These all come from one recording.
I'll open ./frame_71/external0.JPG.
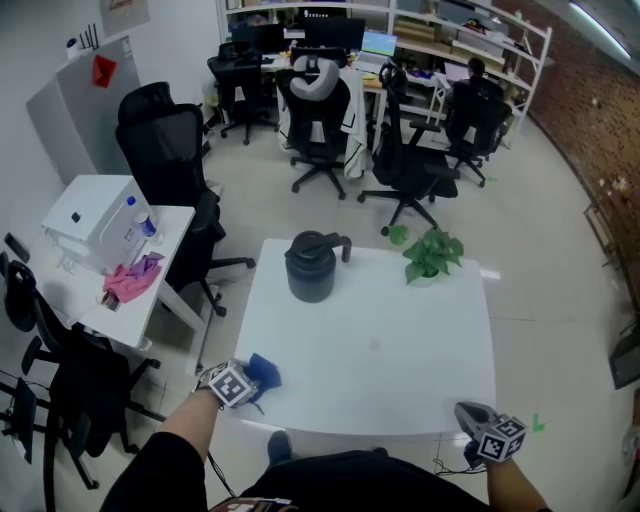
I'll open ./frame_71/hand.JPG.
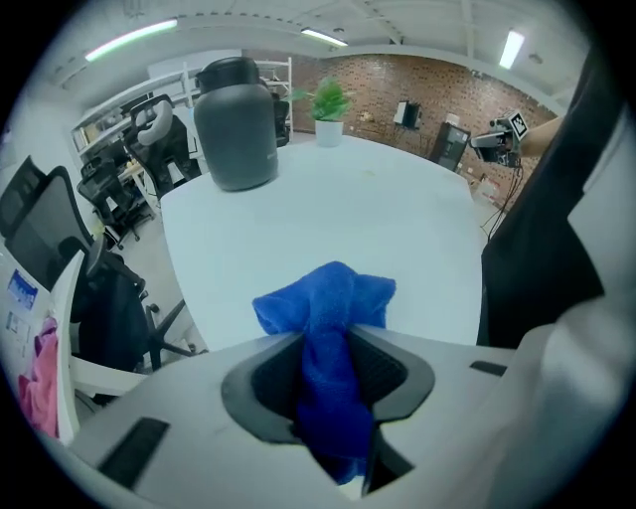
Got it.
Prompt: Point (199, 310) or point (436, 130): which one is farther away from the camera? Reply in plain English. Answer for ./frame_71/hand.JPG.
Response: Point (436, 130) is the more distant one.

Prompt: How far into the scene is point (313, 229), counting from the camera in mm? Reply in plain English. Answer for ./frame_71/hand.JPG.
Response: It's roughly 182 mm from the lens.

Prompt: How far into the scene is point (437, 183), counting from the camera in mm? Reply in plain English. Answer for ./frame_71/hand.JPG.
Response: Close to 333 mm.

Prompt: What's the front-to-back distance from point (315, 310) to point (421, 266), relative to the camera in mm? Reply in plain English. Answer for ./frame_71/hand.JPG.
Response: Just about 55 mm.

